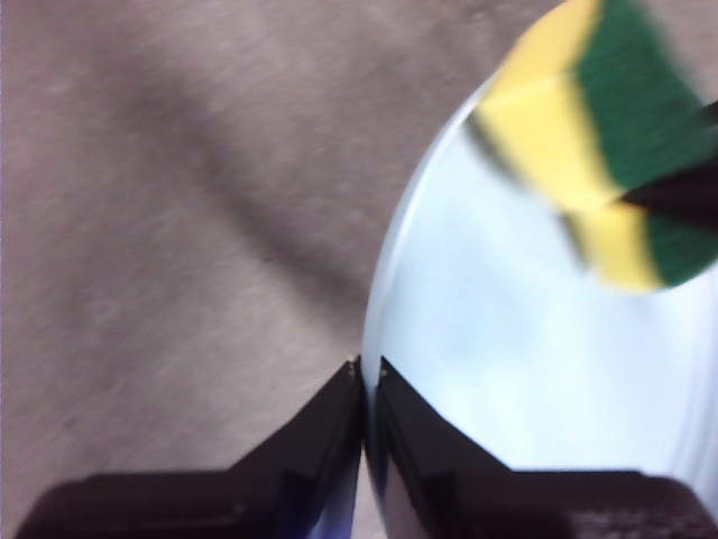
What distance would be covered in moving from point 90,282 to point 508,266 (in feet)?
0.860

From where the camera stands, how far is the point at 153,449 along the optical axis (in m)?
0.309

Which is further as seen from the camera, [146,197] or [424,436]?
[146,197]

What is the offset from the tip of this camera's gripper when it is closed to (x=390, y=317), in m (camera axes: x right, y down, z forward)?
(0.006, -0.014, 0.006)

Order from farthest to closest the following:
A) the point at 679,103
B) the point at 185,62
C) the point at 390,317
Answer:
the point at 185,62 > the point at 679,103 > the point at 390,317

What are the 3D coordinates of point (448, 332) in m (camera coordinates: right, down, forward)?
(0.024, 0.019, 0.152)

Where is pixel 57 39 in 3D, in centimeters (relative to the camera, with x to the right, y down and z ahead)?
(-20.1, -14.9, 33.0)

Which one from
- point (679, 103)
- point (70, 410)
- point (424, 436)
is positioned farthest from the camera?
point (70, 410)

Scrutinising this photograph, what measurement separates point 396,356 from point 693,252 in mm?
110

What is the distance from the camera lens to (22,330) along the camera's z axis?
30.7 centimetres

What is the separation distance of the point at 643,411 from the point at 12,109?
1.269 feet

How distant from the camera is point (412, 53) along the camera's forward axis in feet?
1.195

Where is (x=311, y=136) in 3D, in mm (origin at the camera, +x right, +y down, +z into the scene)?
(-38, -90, 343)

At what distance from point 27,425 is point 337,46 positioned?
310 millimetres

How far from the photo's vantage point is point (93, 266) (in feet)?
1.034

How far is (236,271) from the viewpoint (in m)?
0.324

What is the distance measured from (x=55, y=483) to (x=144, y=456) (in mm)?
51

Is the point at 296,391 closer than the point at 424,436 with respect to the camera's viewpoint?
No

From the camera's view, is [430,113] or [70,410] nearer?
[70,410]

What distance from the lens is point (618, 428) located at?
0.196 m

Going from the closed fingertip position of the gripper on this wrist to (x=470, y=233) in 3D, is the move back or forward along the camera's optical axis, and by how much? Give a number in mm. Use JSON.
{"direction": "forward", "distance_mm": 23}

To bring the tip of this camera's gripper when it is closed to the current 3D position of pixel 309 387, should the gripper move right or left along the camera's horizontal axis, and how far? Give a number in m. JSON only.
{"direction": "left", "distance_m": 0.037}

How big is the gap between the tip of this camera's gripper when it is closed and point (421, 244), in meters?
0.039

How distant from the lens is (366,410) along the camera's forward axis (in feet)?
0.392

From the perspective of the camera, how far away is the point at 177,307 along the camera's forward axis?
0.318m

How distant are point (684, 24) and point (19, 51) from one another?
1.568 feet

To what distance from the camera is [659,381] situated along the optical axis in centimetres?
20.8
